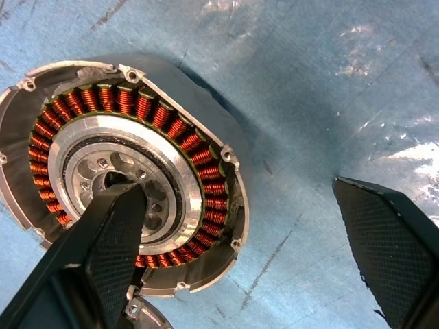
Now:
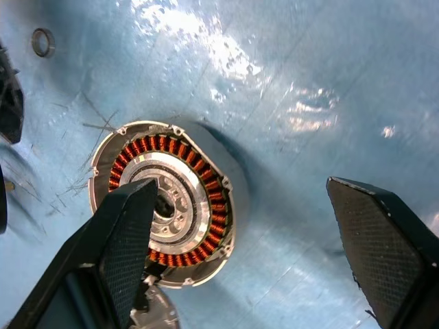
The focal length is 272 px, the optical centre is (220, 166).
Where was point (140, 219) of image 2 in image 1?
on the gripper
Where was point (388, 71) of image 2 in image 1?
out of view
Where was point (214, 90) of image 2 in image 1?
out of view
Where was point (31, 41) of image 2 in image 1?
out of view
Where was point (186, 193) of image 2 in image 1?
moved
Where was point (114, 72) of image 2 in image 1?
out of view
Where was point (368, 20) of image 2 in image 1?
out of view
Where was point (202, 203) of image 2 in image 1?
moved
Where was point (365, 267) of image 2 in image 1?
on the gripper
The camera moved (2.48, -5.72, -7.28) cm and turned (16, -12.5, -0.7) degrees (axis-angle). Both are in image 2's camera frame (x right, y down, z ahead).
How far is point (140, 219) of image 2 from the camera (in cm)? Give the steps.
In image 1: it moves with the camera, so can't triangulate
Estimated depth ≈ 8.5 cm
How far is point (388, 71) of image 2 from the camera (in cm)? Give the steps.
In image 1: out of view, so can't triangulate
Estimated depth ≈ 11.3 cm
